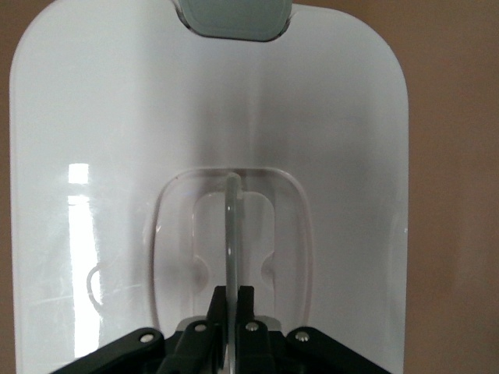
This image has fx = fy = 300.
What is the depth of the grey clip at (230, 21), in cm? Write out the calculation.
Physical size ≈ 7.2 cm
Opposite edges: (180, 21), (289, 21)
Apparent size = 289 - 180 = 109 px
Distance from the camera = focal length × physical size / apparent size = 300 × 7.2 / 109 = 19.8 cm
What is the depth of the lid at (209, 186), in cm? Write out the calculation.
Physical size ≈ 25.9 cm
Opposite edges: (11, 186), (408, 186)
Apparent size = 408 - 11 = 397 px
Distance from the camera = focal length × physical size / apparent size = 300 × 25.9 / 397 = 19.6 cm
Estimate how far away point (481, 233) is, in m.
0.400
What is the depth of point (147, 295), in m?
0.188
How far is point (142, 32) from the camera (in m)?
0.185
